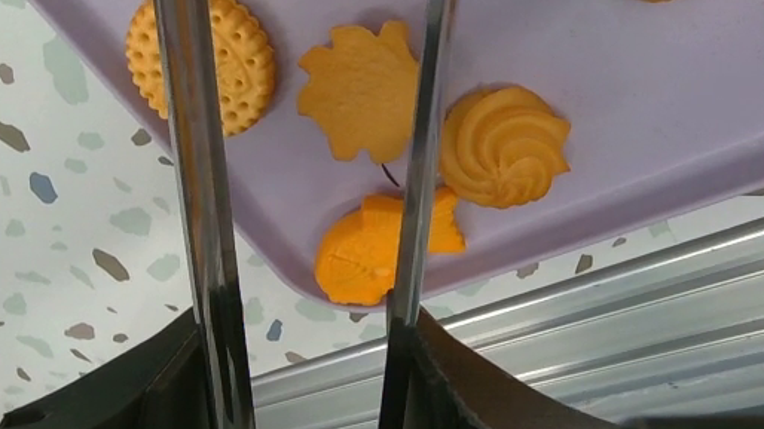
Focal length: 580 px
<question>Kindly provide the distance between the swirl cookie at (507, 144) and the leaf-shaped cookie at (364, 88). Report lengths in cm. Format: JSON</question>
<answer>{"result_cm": 4.5}</answer>
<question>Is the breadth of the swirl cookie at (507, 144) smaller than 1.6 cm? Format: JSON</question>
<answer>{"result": false}</answer>
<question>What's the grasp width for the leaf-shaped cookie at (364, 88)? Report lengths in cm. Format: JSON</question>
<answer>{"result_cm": 3.4}</answer>
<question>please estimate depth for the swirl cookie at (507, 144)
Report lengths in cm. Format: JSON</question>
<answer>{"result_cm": 17.0}</answer>
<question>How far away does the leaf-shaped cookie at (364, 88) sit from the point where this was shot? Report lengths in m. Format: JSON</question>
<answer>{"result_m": 0.169}</answer>
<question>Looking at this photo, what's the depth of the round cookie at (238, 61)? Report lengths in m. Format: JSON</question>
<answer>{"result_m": 0.174}</answer>
